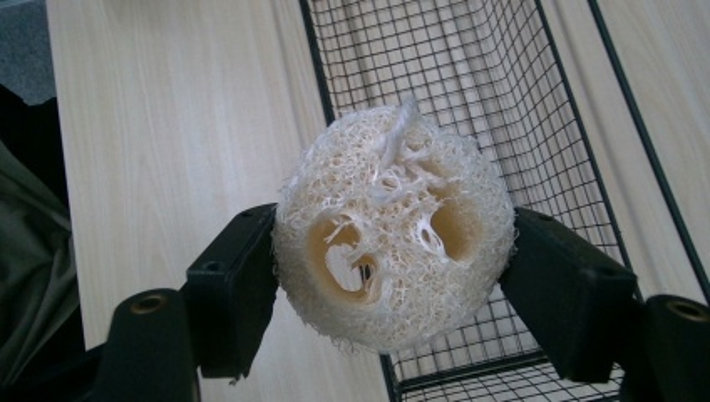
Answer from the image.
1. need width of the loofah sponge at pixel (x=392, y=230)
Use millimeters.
Around 51 mm.
